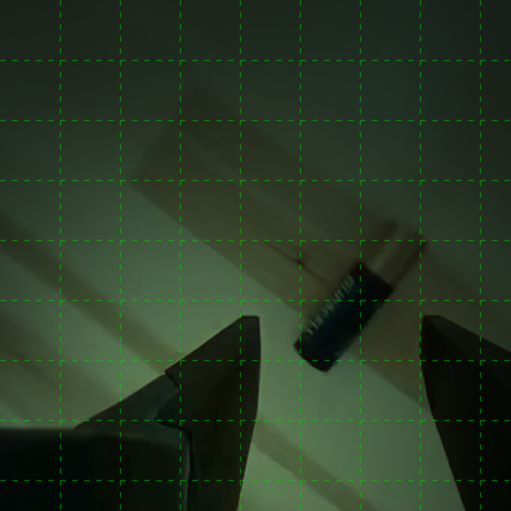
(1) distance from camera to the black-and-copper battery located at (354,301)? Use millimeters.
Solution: 133
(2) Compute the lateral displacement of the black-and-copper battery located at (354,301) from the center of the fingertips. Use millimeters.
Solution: 6 right
